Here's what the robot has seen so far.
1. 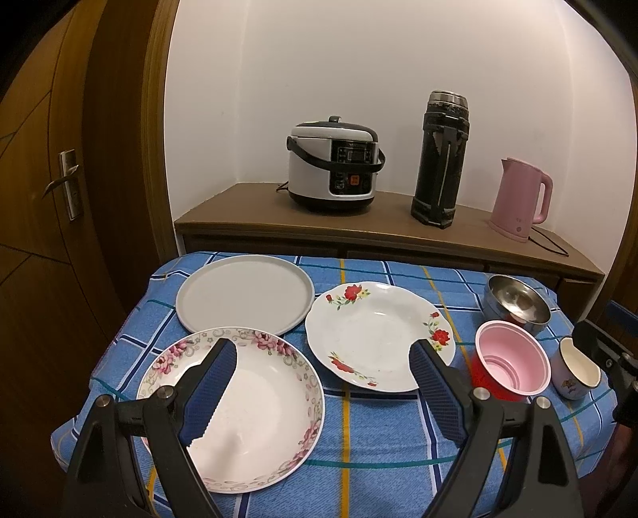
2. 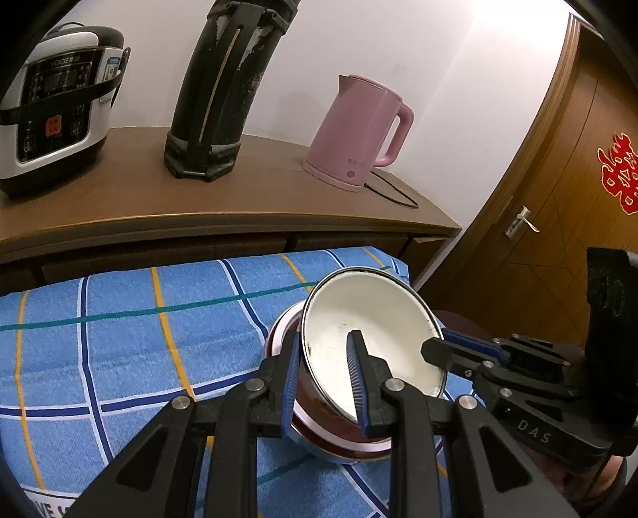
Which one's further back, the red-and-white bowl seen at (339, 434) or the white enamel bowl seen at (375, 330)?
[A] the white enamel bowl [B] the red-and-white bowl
A
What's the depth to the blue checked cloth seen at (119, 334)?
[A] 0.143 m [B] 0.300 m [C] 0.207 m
A
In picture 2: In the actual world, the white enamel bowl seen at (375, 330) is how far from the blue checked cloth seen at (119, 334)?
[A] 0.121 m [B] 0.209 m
B
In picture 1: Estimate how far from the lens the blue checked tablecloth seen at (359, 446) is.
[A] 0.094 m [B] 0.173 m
B
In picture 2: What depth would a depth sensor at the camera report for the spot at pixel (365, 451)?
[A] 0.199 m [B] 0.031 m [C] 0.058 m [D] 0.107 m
D
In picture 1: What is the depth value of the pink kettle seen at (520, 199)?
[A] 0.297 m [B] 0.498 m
B
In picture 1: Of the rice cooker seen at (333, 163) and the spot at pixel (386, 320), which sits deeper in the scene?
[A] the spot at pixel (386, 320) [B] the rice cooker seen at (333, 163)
B
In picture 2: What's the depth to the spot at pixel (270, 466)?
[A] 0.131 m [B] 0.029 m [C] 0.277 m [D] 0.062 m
A
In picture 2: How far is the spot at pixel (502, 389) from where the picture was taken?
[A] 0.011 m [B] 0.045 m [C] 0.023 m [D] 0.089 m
D
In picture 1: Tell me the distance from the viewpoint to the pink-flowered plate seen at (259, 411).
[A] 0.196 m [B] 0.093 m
A
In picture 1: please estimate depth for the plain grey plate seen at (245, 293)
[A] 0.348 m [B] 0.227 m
A
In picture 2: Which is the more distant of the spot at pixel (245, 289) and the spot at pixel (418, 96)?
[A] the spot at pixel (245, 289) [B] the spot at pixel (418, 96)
B
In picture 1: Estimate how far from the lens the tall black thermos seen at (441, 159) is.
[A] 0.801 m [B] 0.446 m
B
